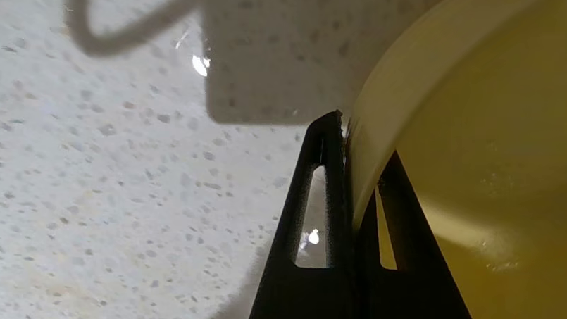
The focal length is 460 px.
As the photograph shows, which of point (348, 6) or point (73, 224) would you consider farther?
point (73, 224)

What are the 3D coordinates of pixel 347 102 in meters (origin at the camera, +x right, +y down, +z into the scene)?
(0.021, -0.018, 0.146)

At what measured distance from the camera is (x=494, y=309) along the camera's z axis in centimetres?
15.4

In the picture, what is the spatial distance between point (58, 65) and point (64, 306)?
0.110m

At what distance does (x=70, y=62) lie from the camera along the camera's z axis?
139mm

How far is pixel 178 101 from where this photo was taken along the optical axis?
0.147 metres

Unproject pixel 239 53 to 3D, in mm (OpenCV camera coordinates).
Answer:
(-13, -32, 138)

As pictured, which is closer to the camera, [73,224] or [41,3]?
[41,3]

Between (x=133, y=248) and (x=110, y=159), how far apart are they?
0.134 ft

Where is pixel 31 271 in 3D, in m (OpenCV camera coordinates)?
(-0.101, 0.045, 0.186)

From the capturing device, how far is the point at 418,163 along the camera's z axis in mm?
153

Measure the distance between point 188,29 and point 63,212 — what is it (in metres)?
0.086

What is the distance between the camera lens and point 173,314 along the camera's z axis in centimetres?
19.9

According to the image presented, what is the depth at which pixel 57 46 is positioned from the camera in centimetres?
13.7

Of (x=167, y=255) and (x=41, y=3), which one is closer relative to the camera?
(x=41, y=3)

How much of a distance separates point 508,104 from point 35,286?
19.3 centimetres

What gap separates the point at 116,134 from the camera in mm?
153

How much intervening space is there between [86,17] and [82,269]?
4.03 inches

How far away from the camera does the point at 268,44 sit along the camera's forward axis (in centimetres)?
13.6

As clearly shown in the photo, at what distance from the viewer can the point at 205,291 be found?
0.192 metres

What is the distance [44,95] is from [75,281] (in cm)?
8.3
